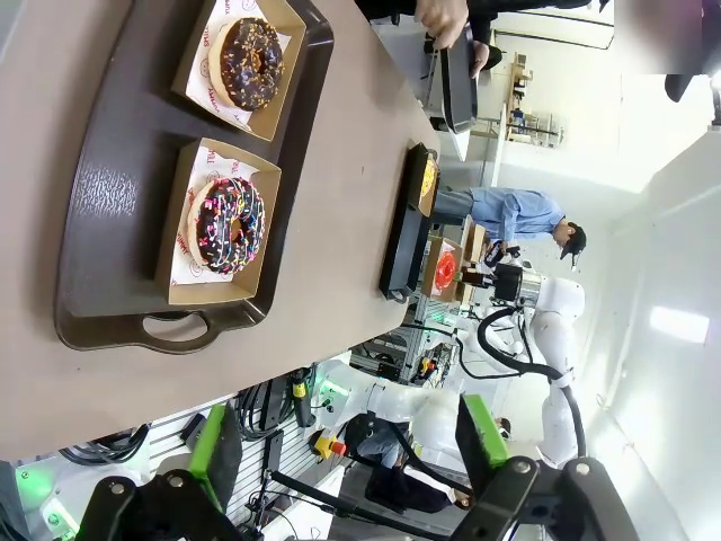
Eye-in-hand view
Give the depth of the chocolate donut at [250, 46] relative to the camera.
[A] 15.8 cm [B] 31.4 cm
B
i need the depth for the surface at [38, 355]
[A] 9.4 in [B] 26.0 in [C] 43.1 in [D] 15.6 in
A
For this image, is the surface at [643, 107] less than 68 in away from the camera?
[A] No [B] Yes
A
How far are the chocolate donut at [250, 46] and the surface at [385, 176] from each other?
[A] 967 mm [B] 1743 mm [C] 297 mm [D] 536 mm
D
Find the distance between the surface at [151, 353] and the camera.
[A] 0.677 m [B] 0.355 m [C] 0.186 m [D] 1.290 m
B
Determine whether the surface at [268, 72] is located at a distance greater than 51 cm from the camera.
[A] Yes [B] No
B
